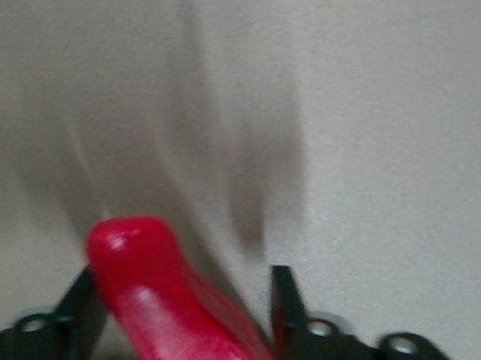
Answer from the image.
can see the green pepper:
No
the red chili pepper at column 171, row 316 offset from gripper (L/R) (cm):
left by 0.3
